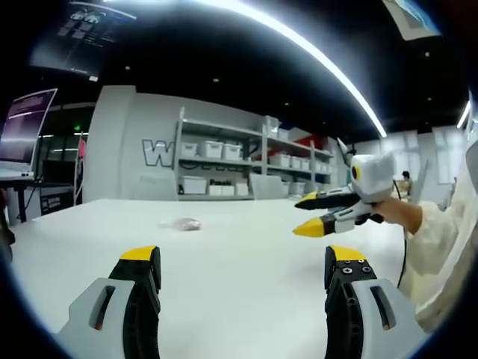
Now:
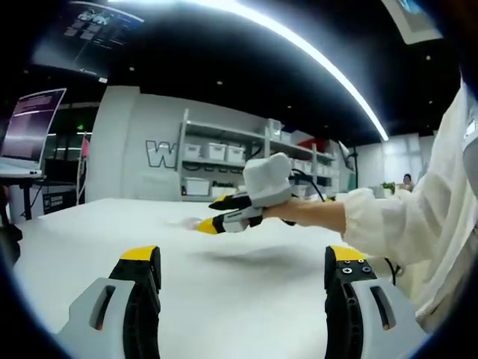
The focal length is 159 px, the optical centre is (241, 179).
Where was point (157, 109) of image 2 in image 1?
[153, 108]
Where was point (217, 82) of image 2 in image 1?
[214, 80]
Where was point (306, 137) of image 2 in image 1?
[304, 135]
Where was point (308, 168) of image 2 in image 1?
[306, 165]
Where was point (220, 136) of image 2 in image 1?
[217, 134]
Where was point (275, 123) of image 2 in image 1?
[272, 121]
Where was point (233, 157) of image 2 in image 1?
[230, 155]
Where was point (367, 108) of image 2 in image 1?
[366, 105]
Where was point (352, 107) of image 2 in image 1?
[349, 103]
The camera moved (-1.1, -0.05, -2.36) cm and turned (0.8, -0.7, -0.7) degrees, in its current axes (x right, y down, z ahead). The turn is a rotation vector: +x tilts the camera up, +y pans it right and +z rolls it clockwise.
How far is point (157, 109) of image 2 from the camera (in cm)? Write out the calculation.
Same point in image 1: (153, 108)
Lens distortion: too large to triangulate
Estimated depth ≈ 266.9 cm
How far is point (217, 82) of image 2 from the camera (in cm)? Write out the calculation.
Same point in image 1: (214, 80)
Lens distortion: too large to triangulate
Estimated depth ≈ 263.9 cm
